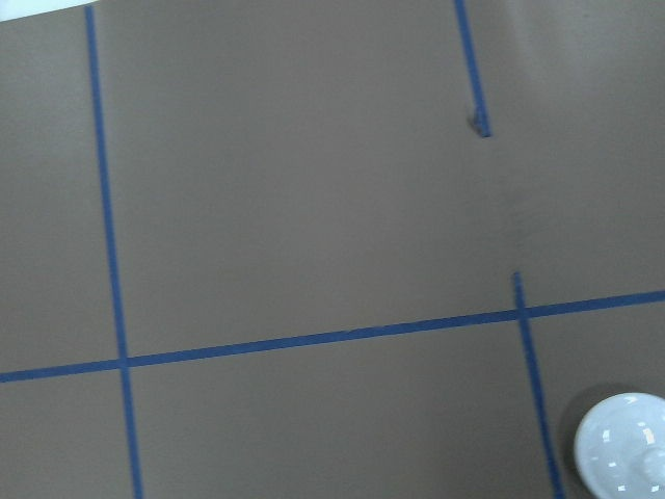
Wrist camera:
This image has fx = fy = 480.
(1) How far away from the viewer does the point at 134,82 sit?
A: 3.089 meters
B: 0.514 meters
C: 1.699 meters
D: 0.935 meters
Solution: B
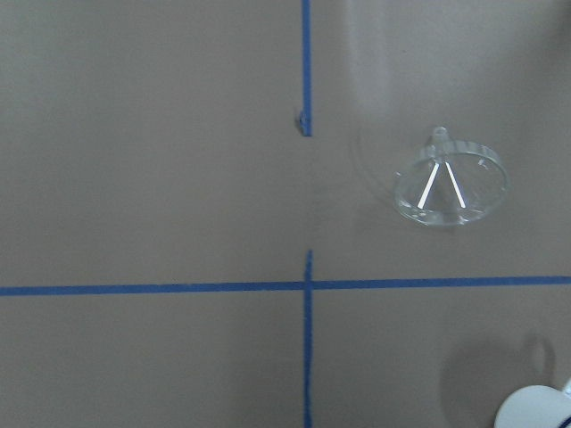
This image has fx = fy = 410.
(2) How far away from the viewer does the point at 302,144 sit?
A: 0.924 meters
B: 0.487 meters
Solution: B
